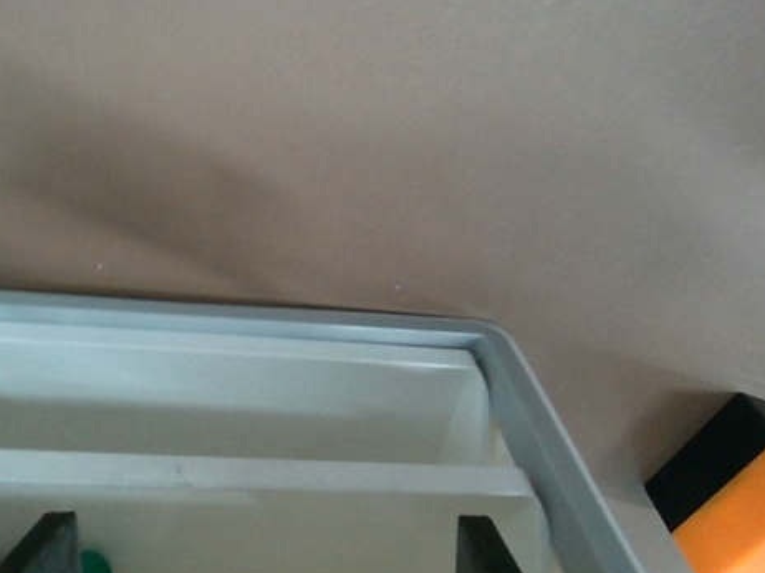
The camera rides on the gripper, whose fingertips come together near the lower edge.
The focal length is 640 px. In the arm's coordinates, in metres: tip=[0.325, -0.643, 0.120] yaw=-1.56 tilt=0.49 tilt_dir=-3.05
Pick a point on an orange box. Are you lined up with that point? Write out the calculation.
Orange box: pixel (757, 542)
Where the gripper would land: (268, 292)
Error right in the image ~ 0.213 m
Error up in the image ~ -0.105 m
Image right, in the arm's axes = (cos(yaw), sin(yaw)) = (cos(-1.56), sin(-1.56)) = (0.011, -1.000)
Image up, in the arm's axes = (-sin(yaw), cos(yaw)) = (1.000, 0.011)
Move = error right * image right + error up * image up = 0.213 * (0.011, -1.000) + (-0.105) * (1.000, 0.011) = (-0.103, -0.214) m
Target = tip + move = (0.325, -0.643) + (-0.103, -0.214) = (0.222, -0.857) m
Length of the move = sqrt((-0.103)**2 + (-0.214)**2) = 0.237 m
Lined up (within 0.02 m)? 0.237 >= 0.02, so no
